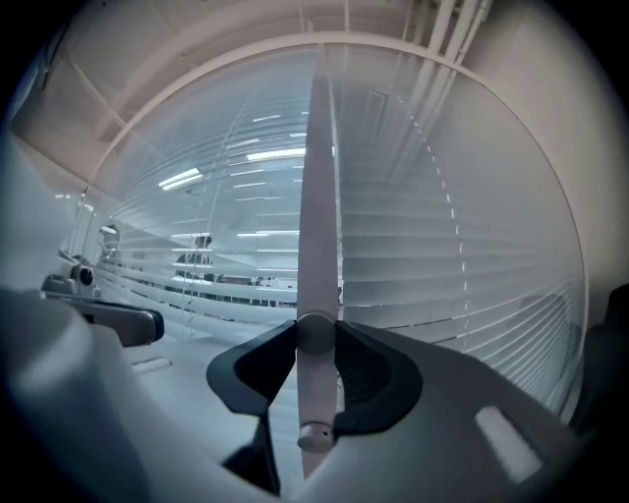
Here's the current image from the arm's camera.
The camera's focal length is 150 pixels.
Estimate the distance that separates the stick at (317, 246) and the point at (381, 338). Give it in centimeters.
7.5
How far into the scene is the point at (381, 338), counting from the camera (centimeters)?
6.4
Between the point at (433, 245) and the point at (208, 237), how far is it (centimeters)?
28.0
Could you figure out which of the point at (203, 176) and the stick at (317, 246) is farther away?
point at (203, 176)
Measure the straight-line distance from the point at (400, 301) to the point at (299, 328). Give it in centimeters.
10.0
camera distance: the point at (208, 237) less than the point at (315, 232)?
No
How far does the camera sit from the point at (400, 301) (centimeters)?
13.1
Identify the one closer to the camera: the point at (299, 328) or the point at (433, 245).
point at (299, 328)
